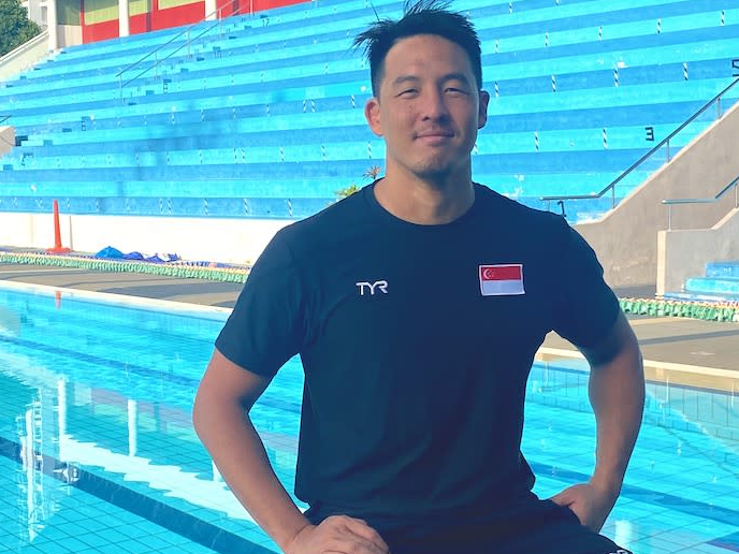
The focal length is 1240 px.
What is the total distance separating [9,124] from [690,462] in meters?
25.1

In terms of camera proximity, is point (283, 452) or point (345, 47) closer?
point (283, 452)

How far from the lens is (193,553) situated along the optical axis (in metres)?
5.15

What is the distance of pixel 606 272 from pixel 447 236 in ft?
33.8

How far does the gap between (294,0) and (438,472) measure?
94.8ft

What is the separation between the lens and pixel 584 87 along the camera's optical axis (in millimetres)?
17311

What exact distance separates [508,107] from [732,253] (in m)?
5.48

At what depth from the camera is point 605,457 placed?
2490 mm

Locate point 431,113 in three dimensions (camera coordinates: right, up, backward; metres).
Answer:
(0.11, 0.29, -2.25)

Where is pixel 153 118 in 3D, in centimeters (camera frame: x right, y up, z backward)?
(-418, 307, -2385)

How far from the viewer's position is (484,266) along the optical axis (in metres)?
2.28

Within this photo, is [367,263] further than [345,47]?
No

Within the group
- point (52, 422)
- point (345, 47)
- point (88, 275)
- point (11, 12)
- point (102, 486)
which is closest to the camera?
point (102, 486)

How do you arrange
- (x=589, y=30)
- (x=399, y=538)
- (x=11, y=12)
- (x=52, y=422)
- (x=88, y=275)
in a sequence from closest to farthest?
(x=399, y=538) < (x=52, y=422) < (x=88, y=275) < (x=589, y=30) < (x=11, y=12)

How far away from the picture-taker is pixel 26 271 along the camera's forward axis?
16551mm

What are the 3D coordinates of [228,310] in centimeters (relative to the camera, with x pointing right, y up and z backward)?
(-131, -31, -1147)

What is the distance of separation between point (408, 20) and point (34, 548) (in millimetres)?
3570

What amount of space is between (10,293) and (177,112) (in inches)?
384

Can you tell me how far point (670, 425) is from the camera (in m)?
7.36

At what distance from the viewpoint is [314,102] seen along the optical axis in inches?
815

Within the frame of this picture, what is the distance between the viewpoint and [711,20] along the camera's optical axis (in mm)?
17517

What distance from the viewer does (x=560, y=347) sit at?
31.1 ft

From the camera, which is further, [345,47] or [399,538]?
[345,47]
